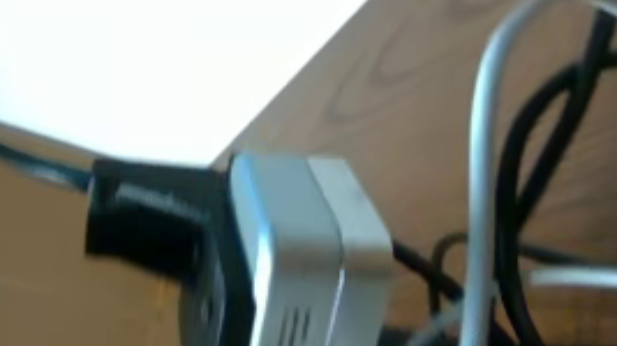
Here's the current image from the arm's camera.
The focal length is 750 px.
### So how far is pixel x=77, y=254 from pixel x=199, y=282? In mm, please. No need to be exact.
980 millimeters

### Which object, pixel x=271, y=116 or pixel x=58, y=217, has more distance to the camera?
Pixel x=58, y=217

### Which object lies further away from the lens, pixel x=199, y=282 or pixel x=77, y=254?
Pixel x=77, y=254

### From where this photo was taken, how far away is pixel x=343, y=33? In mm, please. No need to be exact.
735 millimeters

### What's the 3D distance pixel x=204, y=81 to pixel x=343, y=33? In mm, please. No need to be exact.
225 millimeters

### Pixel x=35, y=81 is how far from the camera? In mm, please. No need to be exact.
965 millimeters

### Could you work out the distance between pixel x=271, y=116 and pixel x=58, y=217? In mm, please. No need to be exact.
400 millimeters

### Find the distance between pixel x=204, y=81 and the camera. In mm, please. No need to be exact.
892 millimeters

